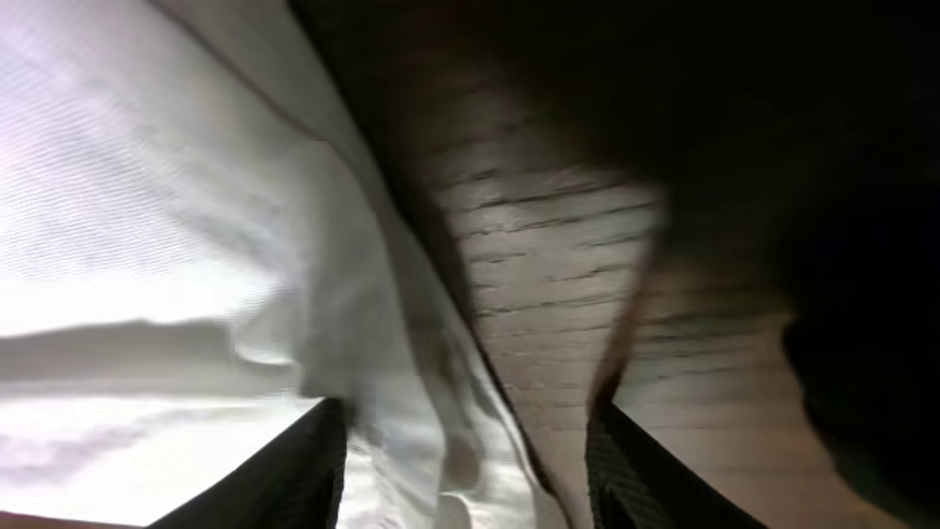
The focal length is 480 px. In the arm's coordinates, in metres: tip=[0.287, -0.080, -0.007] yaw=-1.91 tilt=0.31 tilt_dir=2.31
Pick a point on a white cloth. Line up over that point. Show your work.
White cloth: pixel (223, 294)
Going straight down, the gripper lands at: (466, 430)
Gap right in the picture ≈ -0.043 m
Gap up in the picture ≈ 0.031 m
Picture right, in the arm's axes = (cos(yaw), sin(yaw)) = (cos(-1.91), sin(-1.91)) = (-0.333, -0.943)
Picture up, in the arm's axes = (-sin(yaw), cos(yaw)) = (0.943, -0.333)
Move = gap right · picture right + gap up · picture up = -0.043 · (-0.333, -0.943) + 0.031 · (0.943, -0.333) = (0.044, 0.030) m
Goal = tip + move = (0.287, -0.080) + (0.044, 0.030) = (0.331, -0.050) m
Distance to move = √(0.044² + 0.030²) = 0.053 m
Lined up to begin with (within 0.02 m)? 0.053 ≥ 0.02, so no
